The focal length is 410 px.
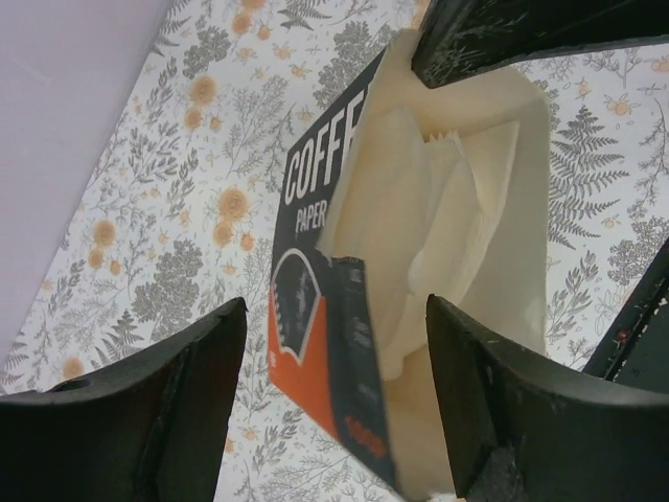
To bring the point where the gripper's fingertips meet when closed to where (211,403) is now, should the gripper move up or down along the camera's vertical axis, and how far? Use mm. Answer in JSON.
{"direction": "down", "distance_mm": 21}

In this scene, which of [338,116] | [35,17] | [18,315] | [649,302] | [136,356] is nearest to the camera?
[136,356]

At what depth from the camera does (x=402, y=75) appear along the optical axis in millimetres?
125

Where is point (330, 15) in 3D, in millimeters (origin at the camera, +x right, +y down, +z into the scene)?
(-13, -308, 529)

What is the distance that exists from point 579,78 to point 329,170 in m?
0.432

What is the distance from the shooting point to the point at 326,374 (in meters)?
0.145

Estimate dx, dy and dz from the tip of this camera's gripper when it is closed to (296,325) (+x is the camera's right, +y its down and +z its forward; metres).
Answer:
(-0.017, 0.012, 0.025)

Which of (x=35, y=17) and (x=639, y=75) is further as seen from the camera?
(x=35, y=17)

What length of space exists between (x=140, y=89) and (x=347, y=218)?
59.9cm

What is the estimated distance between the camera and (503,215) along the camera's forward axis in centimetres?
14.0

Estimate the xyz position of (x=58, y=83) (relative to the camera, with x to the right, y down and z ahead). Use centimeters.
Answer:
(-36.5, -21.8, 52.2)

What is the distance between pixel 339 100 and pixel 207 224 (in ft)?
1.474

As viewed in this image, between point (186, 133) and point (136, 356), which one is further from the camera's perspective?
point (186, 133)

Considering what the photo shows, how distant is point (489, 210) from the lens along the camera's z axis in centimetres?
14.1

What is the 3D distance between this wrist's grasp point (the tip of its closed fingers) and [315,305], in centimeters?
0.9

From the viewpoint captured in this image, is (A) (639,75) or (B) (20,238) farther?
(B) (20,238)

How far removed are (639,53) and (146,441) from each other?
56.2 cm

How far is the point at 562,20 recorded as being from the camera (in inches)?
4.02

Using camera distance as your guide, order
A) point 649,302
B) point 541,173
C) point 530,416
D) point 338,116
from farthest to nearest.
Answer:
point 649,302
point 338,116
point 541,173
point 530,416

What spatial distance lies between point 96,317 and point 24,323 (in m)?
0.145

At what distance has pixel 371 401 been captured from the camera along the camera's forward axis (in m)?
0.117

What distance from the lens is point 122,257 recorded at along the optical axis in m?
0.602

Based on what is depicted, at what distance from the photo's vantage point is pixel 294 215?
191 millimetres

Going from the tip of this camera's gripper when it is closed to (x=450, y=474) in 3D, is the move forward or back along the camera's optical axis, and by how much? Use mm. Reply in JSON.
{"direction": "back", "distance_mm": 31}

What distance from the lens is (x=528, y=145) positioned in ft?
0.455

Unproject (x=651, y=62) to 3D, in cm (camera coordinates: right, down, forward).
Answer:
(33.0, -20.2, 43.1)

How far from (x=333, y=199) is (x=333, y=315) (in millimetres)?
40
